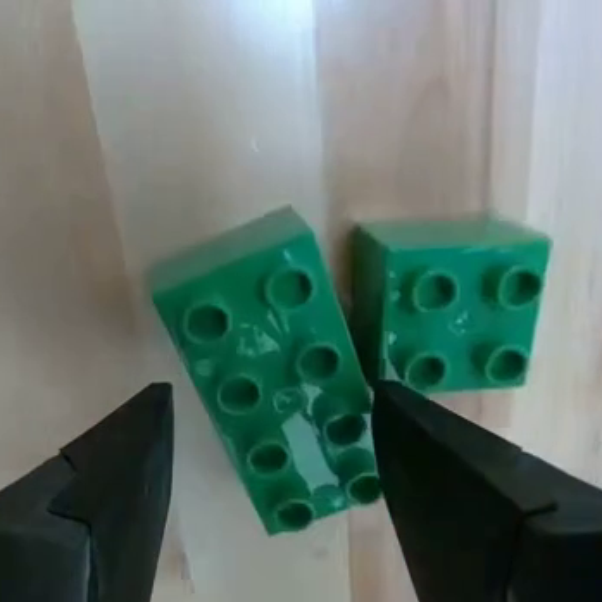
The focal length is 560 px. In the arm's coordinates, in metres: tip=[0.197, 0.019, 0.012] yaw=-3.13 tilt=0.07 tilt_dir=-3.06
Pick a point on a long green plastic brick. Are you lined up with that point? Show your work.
Long green plastic brick: at (271, 414)
Spot straight below the gripper: (272, 403)
Gap right in the image ≈ 0.000 m
Gap up in the image ≈ -0.003 m
Image right, in the arm's axes = (cos(yaw), sin(yaw)) = (cos(-3.13), sin(-3.13)) = (-1.000, -0.012)
Image up, in the arm's axes = (-sin(yaw), cos(yaw)) = (0.012, -1.000)
Move = gap right · image right + gap up · image up = 0.000 · (-1.000, -0.012) + (-0.003) · (0.012, -1.000) = (0.000, 0.003) m
Goal = tip + move = (0.197, 0.019) + (0.000, 0.003) = (0.197, 0.022) m
Distance to move = √(0.000² + 0.003²) = 0.003 m
Lined up (within 0.02 m)? 0.003 < 0.02, so yes
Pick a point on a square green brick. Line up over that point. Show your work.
Square green brick: at (454, 323)
Spot straight below the gripper: (272, 403)
Gap right in the image ≈ 0.035 m
Gap up in the image ≈ 0.015 m
Image right, in the arm's axes = (cos(yaw), sin(yaw)) = (cos(-3.13), sin(-3.13)) = (-1.000, -0.012)
Image up, in the arm's axes = (-sin(yaw), cos(yaw)) = (0.012, -1.000)
Move = gap right · image right + gap up · image up = 0.035 · (-1.000, -0.012) + 0.015 · (0.012, -1.000) = (-0.035, -0.015) m
Goal = tip + move = (0.197, 0.019) + (-0.035, -0.015) = (0.162, 0.004) m
Distance to move = √((-0.035)² + (-0.015)²) = 0.038 m
Lined up before the move (within 0.02 m)? 0.038 ≥ 0.02, so no
